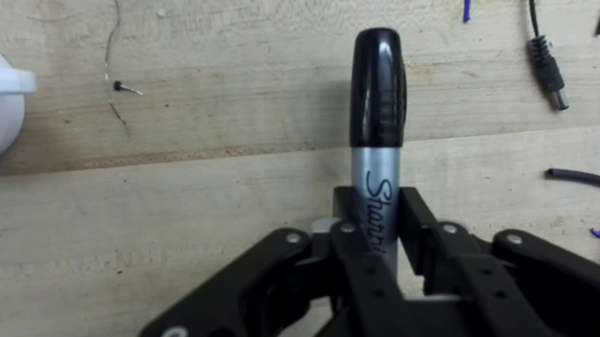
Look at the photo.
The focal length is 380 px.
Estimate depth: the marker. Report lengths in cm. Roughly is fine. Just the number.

16

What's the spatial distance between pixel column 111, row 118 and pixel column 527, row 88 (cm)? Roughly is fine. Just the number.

22

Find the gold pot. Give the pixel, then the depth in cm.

Not in frame

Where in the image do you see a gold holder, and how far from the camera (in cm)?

Not in frame

